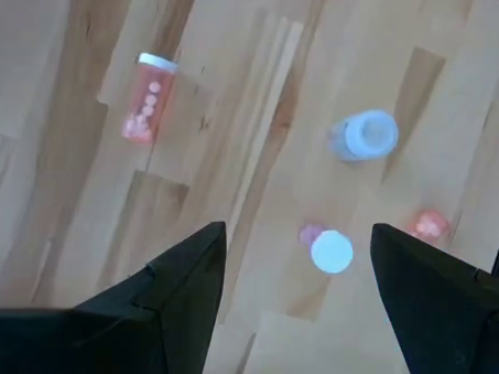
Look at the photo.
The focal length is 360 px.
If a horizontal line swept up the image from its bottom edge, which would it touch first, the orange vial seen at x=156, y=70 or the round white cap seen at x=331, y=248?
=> the round white cap
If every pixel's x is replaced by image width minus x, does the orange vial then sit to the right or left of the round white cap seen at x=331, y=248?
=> right
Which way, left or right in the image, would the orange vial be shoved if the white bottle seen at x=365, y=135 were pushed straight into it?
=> left
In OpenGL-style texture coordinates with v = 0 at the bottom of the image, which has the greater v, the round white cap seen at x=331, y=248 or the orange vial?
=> the orange vial
